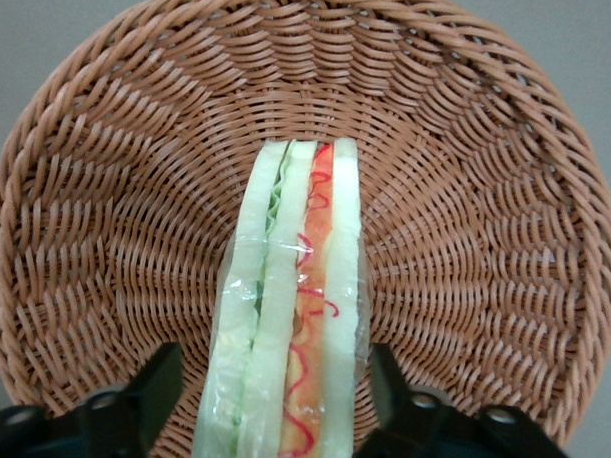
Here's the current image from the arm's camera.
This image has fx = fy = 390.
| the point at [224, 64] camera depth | 188 millimeters |
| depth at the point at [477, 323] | 223 millimeters |
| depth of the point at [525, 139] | 168 millimeters |
